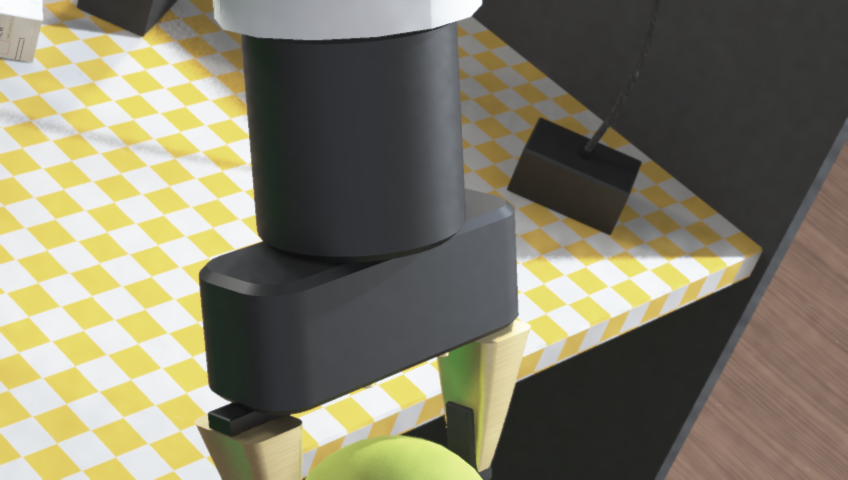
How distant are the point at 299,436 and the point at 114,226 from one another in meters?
0.70

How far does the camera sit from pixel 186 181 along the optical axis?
1.34 m

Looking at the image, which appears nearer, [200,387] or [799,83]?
[200,387]

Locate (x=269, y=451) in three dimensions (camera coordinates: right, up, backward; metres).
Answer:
(-0.048, -0.065, -0.596)

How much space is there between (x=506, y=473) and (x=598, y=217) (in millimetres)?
396

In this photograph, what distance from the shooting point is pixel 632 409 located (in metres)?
1.64

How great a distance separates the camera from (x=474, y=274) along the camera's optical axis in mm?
637

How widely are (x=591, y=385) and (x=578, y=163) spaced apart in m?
0.29

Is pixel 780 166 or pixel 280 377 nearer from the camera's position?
pixel 280 377

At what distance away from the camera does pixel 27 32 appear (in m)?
1.38

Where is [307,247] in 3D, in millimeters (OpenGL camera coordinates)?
(-36, -2, -597)

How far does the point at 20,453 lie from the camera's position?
109.1 cm

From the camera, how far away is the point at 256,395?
23.35 inches

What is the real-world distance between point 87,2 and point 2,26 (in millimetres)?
106

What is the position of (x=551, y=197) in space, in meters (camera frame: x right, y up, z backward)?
(0.096, 0.032, -1.452)

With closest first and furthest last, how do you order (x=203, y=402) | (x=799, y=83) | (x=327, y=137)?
(x=327, y=137) → (x=203, y=402) → (x=799, y=83)

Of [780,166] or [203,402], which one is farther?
[780,166]

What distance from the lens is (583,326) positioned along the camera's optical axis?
1.36 metres

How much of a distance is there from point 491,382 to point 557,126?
0.83 meters

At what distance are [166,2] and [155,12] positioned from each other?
0.02 meters

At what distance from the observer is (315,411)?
119.7 cm

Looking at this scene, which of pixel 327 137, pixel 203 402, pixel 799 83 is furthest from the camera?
pixel 799 83

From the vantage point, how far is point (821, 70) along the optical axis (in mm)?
1435
